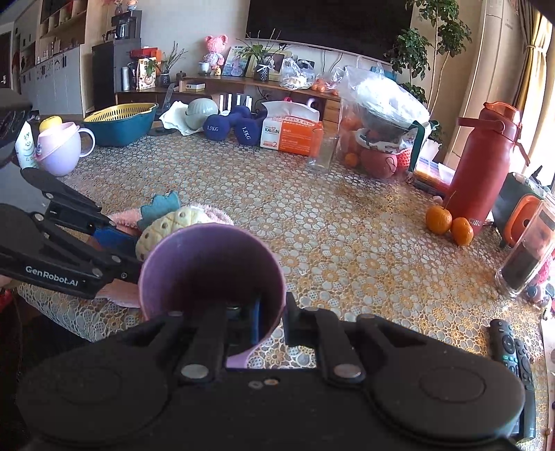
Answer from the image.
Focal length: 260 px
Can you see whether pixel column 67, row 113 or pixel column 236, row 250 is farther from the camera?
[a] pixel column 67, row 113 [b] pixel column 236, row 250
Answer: [a] pixel column 67, row 113
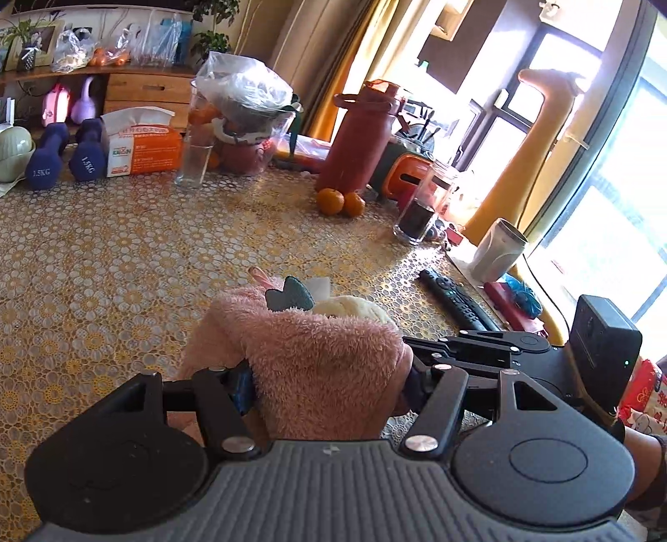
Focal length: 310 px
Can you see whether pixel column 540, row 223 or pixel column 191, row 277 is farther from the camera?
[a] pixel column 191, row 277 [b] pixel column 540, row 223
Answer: [b] pixel column 540, row 223
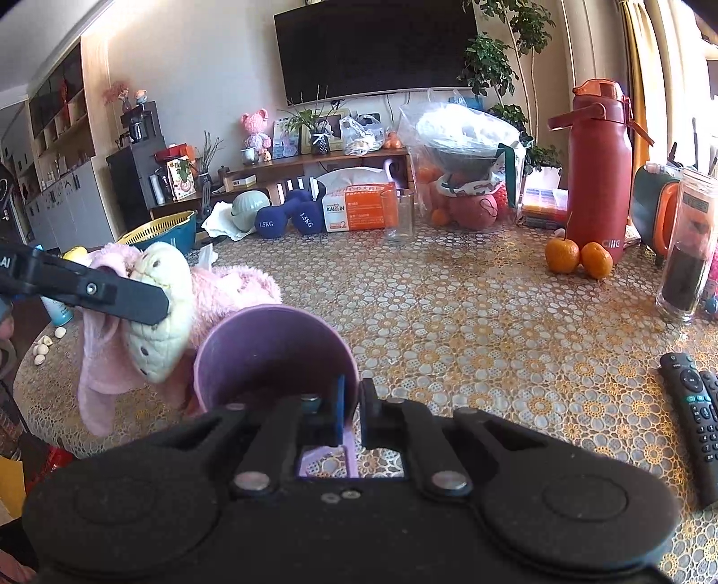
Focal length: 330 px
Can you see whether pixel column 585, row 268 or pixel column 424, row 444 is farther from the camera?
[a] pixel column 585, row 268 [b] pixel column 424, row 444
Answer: [a] pixel column 585, row 268
